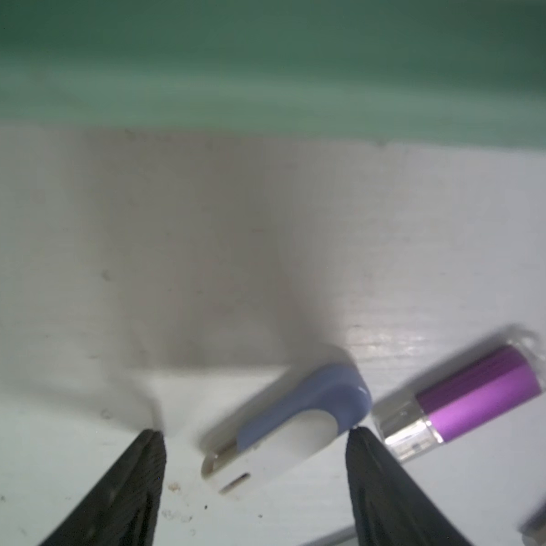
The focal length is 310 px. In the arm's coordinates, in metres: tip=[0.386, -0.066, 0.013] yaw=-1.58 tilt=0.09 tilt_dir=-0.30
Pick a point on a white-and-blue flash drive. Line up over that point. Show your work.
White-and-blue flash drive: at (289, 434)
Going straight down, the gripper lands at: (260, 442)
Error right in the image ≈ 0.009 m
Error up in the image ≈ 0.006 m
Image right, in the arm's axes = (cos(yaw), sin(yaw)) = (cos(-1.58), sin(-1.58)) = (-0.009, -1.000)
Image up, in the arm's axes = (-sin(yaw), cos(yaw)) = (1.000, -0.009)
Move = error right × image right + error up × image up = 0.009 × (-0.009, -1.000) + 0.006 × (1.000, -0.009) = (0.006, -0.009) m
Target = tip + move = (0.386, -0.066) + (0.006, -0.009) = (0.392, -0.075) m
Length of the move = √(0.006² + (-0.009)²) = 0.011 m
Lined up to begin with (within 0.02 m)? 0.011 < 0.02, so yes
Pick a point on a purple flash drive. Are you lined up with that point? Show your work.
Purple flash drive: at (482, 392)
Going straight down, the gripper lands at: (260, 442)
Error right in the image ≈ 0.064 m
Error up in the image ≈ 0.019 m
Image right, in the arm's axes = (cos(yaw), sin(yaw)) = (cos(-1.58), sin(-1.58)) = (-0.009, -1.000)
Image up, in the arm's axes = (-sin(yaw), cos(yaw)) = (1.000, -0.009)
Move = error right × image right + error up × image up = 0.064 × (-0.009, -1.000) + 0.019 × (1.000, -0.009) = (0.018, -0.064) m
Target = tip + move = (0.386, -0.066) + (0.018, -0.064) = (0.404, -0.130) m
Length of the move = √(0.018² + (-0.064)²) = 0.066 m
Lined up (within 0.02 m)? 0.066 ≥ 0.02, so no
